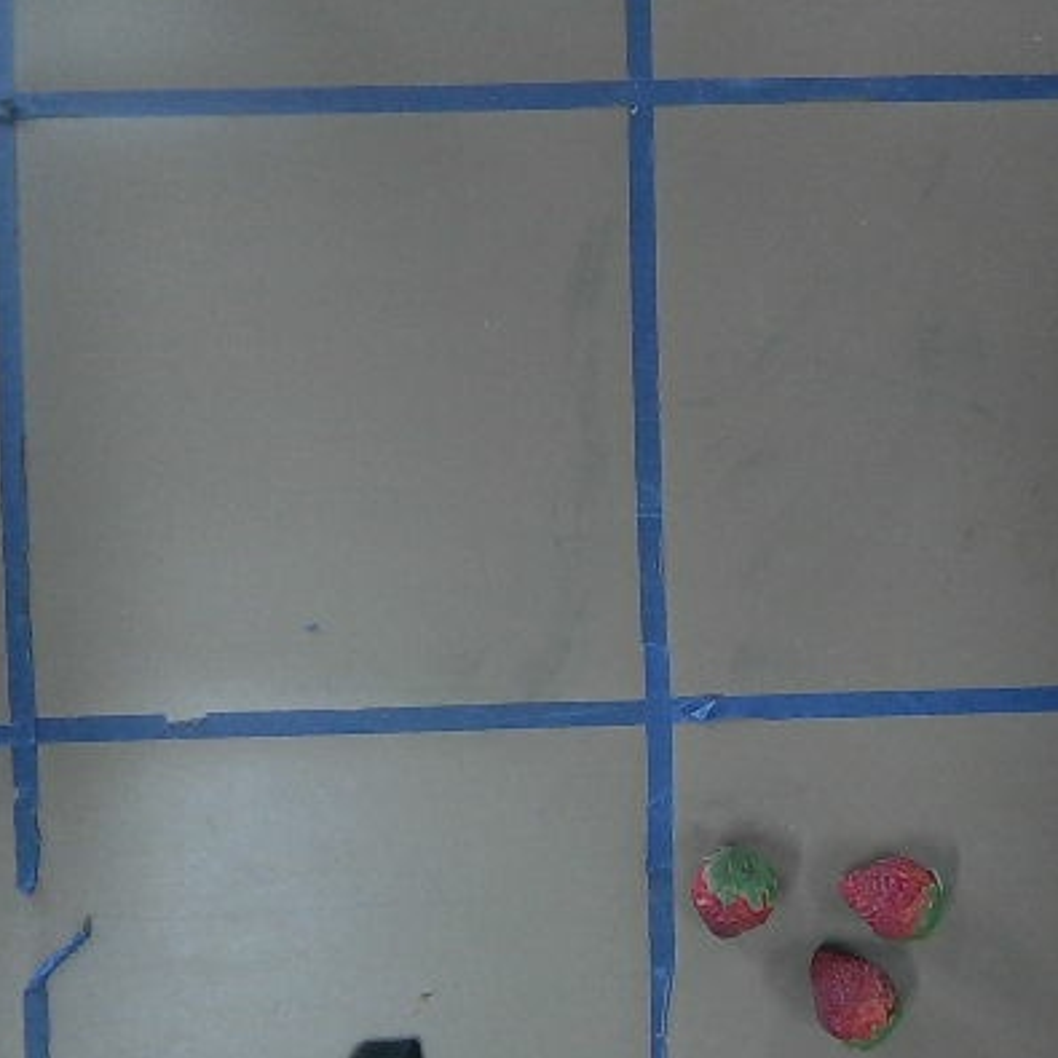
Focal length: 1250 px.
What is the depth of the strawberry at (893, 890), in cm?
45.5
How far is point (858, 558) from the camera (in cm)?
48.4
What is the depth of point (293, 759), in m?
0.482
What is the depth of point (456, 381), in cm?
47.7
